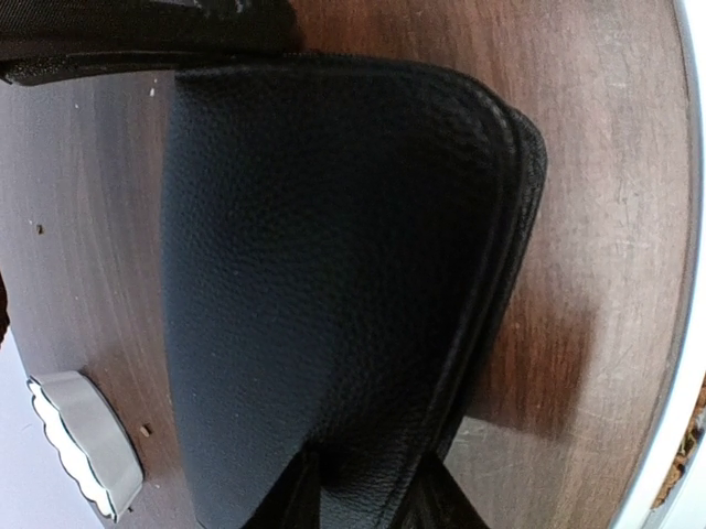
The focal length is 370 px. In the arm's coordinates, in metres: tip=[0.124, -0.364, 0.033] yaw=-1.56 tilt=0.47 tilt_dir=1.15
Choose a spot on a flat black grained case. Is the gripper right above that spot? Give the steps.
Flat black grained case: at (331, 276)
Going straight down, the gripper lands at: (366, 467)
Gap right in the image ≈ -0.006 m
Gap up in the image ≈ 0.055 m
Image right, in the arm's axes = (cos(yaw), sin(yaw)) = (cos(-1.56), sin(-1.56)) = (0.011, -1.000)
Image up, in the arm's axes = (-sin(yaw), cos(yaw)) = (1.000, 0.011)
Move = gap right × image right + gap up × image up = -0.006 × (0.011, -1.000) + 0.055 × (1.000, 0.011) = (0.055, 0.007) m
New position = tip + move = (0.124, -0.364) + (0.055, 0.007) = (0.179, -0.357) m
Distance to move = √(0.055² + 0.007²) = 0.055 m
Lined up (within 0.02 m)? 0.055 ≥ 0.02, so no
